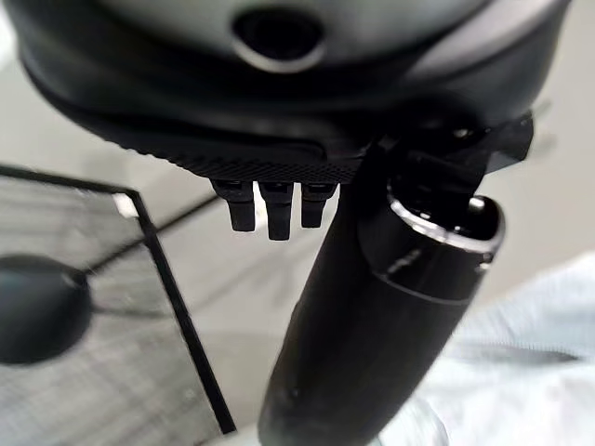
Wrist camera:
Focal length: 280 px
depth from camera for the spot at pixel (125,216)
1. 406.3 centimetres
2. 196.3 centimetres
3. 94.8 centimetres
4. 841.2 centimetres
3
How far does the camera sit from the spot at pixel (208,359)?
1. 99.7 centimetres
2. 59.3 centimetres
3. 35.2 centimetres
1
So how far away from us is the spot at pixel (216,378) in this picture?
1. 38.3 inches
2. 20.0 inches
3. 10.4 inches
1
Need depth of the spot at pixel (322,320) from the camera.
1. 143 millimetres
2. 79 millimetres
2
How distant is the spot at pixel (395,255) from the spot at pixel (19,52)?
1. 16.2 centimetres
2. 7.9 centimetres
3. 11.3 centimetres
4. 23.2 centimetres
2
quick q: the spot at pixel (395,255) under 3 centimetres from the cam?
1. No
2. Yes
1
